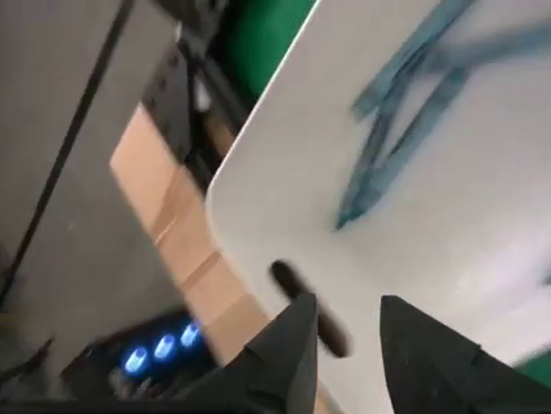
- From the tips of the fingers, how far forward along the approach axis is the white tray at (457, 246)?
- about 0.105 m
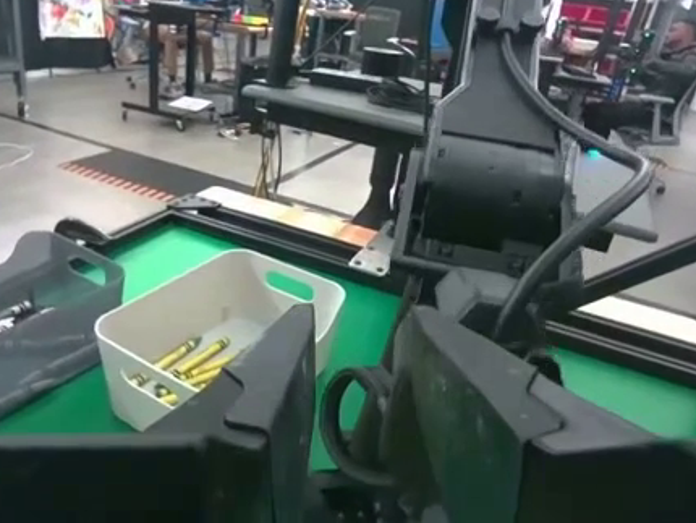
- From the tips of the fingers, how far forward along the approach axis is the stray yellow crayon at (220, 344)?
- about 0.346 m
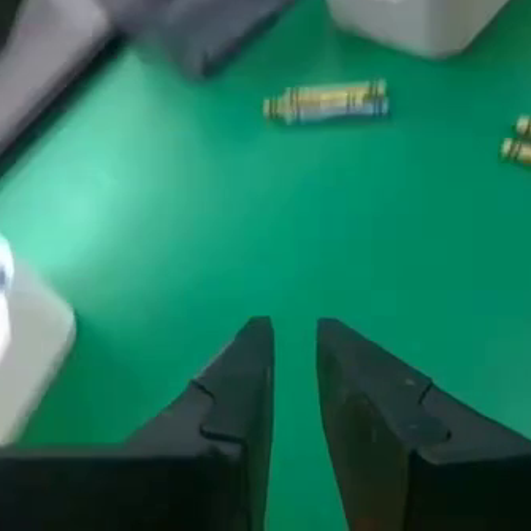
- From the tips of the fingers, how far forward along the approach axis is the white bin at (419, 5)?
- about 0.286 m
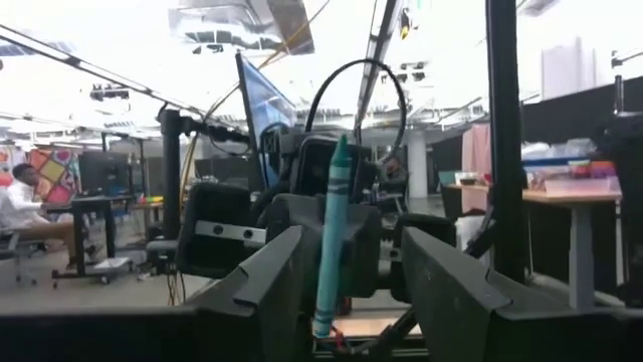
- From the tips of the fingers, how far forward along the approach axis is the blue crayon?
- about 0.024 m
